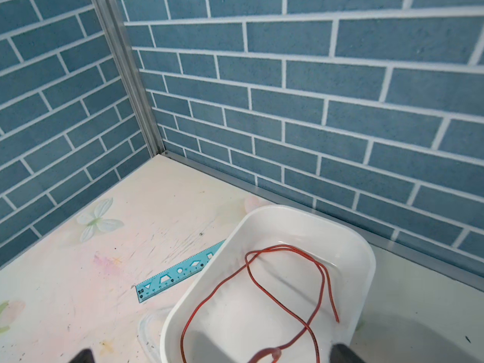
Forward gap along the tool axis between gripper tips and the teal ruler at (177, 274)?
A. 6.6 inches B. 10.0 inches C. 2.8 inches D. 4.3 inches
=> B
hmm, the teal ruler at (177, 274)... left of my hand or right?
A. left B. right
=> A
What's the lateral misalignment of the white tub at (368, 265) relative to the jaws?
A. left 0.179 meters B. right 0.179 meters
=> B
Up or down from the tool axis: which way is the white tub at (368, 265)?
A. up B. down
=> B
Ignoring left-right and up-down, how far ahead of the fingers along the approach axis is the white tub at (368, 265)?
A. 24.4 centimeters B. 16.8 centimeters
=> B
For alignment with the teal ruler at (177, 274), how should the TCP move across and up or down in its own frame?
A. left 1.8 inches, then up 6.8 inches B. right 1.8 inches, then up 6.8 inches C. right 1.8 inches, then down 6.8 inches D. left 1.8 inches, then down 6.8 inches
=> D
